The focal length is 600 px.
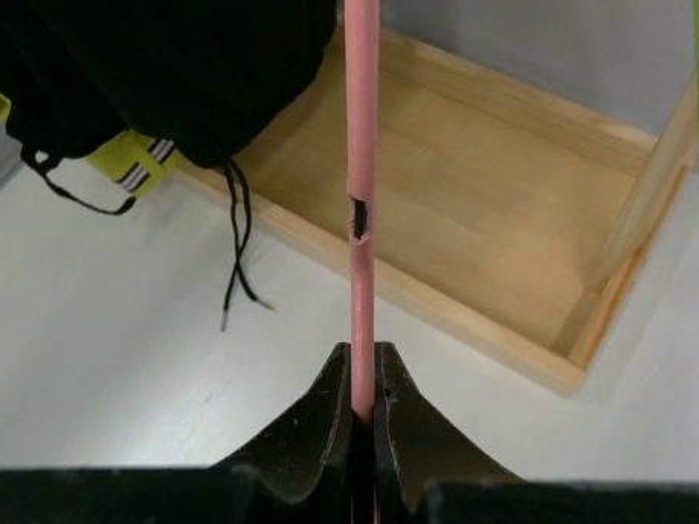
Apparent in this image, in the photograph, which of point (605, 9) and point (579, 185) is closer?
point (605, 9)

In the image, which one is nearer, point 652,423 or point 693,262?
point 652,423

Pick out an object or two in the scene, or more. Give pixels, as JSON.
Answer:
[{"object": "hanger", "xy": [359, 129]}]

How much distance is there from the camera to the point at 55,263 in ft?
2.050

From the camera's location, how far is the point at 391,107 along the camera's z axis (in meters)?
0.627

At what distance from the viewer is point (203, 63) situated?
371 mm

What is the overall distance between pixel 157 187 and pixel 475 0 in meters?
0.378

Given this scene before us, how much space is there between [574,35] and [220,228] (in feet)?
1.277

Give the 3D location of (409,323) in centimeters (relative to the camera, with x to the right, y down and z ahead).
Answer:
(5.5, 5.5, 53.7)

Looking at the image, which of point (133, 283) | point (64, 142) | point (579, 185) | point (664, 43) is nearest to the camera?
point (64, 142)

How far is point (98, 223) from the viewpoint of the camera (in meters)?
0.636

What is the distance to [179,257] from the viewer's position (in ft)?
1.979

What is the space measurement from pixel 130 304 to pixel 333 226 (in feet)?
0.693

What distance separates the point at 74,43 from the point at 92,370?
0.339 m

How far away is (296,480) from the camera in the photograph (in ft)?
0.225

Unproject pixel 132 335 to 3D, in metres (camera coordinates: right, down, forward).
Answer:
(-0.206, 0.070, 0.577)

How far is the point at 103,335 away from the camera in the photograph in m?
0.582

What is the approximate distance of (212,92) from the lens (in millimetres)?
393
